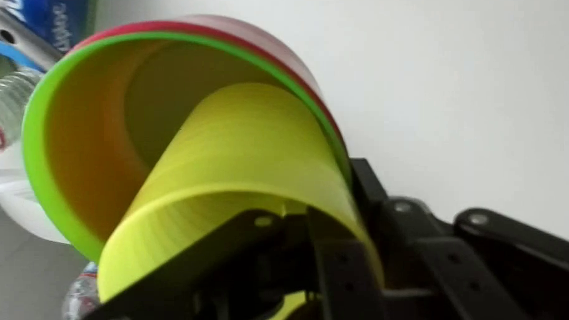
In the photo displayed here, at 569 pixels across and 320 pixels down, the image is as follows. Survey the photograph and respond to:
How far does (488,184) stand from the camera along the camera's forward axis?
1.398ft

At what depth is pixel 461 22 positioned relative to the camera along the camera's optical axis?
1.149 ft

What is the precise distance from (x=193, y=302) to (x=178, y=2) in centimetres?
37.4

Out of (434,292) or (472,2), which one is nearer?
(434,292)

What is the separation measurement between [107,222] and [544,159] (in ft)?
1.151

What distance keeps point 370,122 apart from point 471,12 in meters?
0.125

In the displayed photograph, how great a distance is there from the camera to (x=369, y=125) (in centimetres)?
42.6

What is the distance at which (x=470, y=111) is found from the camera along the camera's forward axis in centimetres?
39.0

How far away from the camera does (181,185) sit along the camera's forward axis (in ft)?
0.406

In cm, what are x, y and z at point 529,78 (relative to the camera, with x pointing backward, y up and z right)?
(-35.9, 6.3, 18.6)

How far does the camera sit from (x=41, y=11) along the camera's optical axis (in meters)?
0.372

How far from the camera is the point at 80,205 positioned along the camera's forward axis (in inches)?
7.74

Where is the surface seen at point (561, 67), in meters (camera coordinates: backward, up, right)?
(-0.347, 0.068, 0.203)

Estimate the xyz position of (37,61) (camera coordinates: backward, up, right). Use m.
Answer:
(-0.369, 0.082, -0.206)

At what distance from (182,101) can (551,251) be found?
0.164m

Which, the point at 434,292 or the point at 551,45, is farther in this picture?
the point at 551,45

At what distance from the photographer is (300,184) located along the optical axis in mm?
126

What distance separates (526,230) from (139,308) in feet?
0.312

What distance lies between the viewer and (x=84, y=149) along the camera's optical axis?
0.657 ft

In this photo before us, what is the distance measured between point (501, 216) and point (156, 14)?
15.11 inches

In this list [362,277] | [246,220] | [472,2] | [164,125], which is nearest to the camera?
[362,277]

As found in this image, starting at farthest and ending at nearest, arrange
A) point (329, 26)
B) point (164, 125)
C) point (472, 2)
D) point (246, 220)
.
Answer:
point (329, 26), point (472, 2), point (164, 125), point (246, 220)

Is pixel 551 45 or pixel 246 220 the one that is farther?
pixel 551 45
